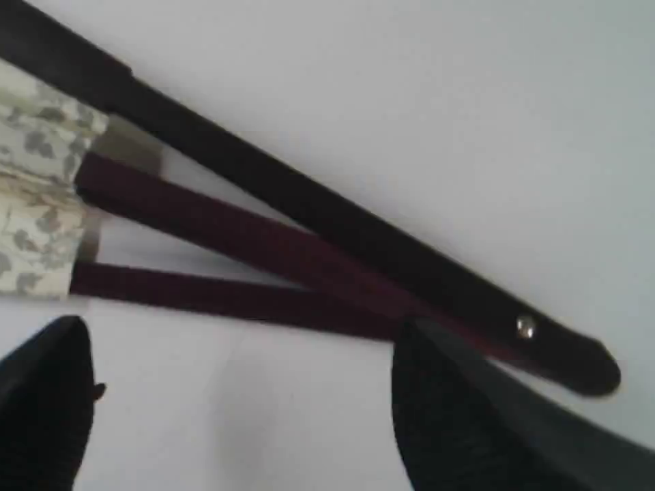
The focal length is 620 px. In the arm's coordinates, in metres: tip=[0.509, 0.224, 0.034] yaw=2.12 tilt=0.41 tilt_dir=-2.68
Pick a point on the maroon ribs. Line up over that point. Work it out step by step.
Maroon ribs: pixel (235, 239)
Where the gripper would land: (233, 327)
Error right in the picture ≈ 0.000 m
Error up in the picture ≈ 0.025 m
Picture right, in the arm's axes = (cos(yaw), sin(yaw)) = (cos(2.12), sin(2.12)) = (-0.522, 0.853)
Picture up, in the arm's axes = (-sin(yaw), cos(yaw)) = (-0.853, -0.522)
Move = error right × picture right + error up × picture up = 0.000 × (-0.522, 0.853) + 0.025 × (-0.853, -0.522) = (-0.021, -0.013) m
Target = tip + move = (0.509, 0.224) + (-0.021, -0.013) = (0.488, 0.211) m
Length of the move = √((-0.021)² + (-0.013)²) = 0.025 m
Lined up to begin with (within 0.02 m)? 0.025 ≥ 0.02, so no
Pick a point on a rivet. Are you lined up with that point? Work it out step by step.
Rivet: pixel (526, 326)
Where the gripper would land: (233, 327)
Error right in the picture ≈ 0.069 m
Error up in the picture ≈ 0.004 m
Picture right, in the arm's axes = (cos(yaw), sin(yaw)) = (cos(2.12), sin(2.12)) = (-0.522, 0.853)
Picture up, in the arm's axes = (-sin(yaw), cos(yaw)) = (-0.853, -0.522)
Move = error right × picture right + error up × picture up = 0.069 × (-0.522, 0.853) + 0.004 × (-0.853, -0.522) = (-0.039, 0.057) m
Target = tip + move = (0.509, 0.224) + (-0.039, 0.057) = (0.470, 0.281) m
Length of the move = √((-0.039)² + 0.057²) = 0.069 m
Lined up (within 0.02 m)? 0.069 ≥ 0.02, so no
